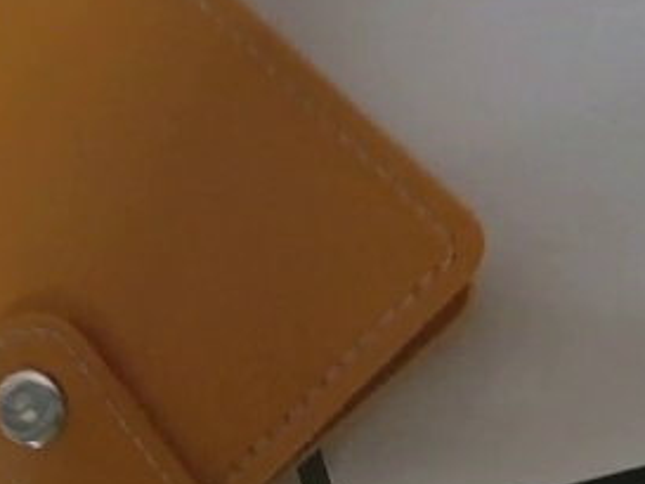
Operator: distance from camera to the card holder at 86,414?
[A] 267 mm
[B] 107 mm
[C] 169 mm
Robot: B
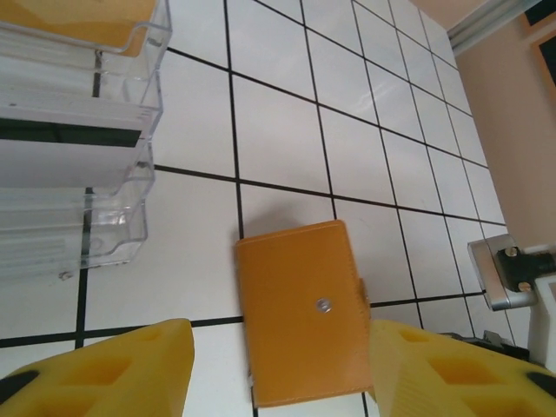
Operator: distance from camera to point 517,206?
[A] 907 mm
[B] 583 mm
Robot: B
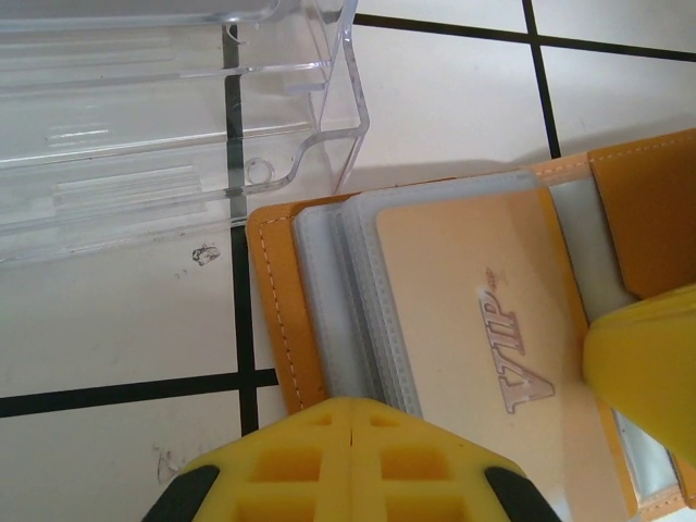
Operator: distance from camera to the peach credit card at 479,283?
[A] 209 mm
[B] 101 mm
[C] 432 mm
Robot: B
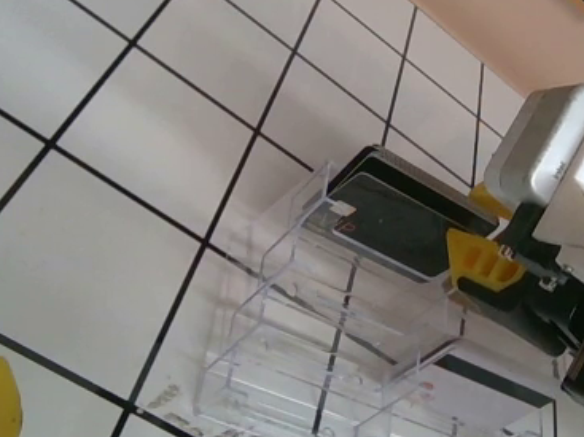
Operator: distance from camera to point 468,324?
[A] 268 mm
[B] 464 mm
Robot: B
